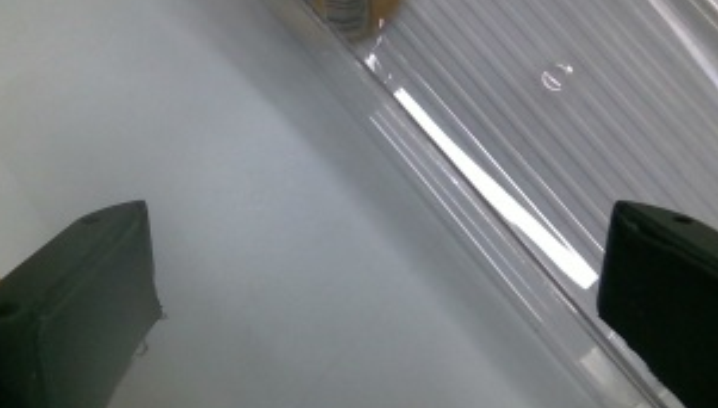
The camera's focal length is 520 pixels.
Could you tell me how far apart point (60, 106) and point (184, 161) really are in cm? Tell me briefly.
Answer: roughly 6.3 cm
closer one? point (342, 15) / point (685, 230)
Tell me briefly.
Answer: Point (685, 230).
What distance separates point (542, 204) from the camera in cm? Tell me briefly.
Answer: Estimated at 22.6 cm.
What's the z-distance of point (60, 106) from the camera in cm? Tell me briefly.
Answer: Around 22.4 cm.
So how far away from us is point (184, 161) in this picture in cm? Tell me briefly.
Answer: The camera is 22.4 cm from point (184, 161).
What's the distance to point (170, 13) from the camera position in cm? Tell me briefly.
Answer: I'd estimate 22.6 cm.
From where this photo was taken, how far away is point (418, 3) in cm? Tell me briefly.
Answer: About 22.7 cm from the camera.
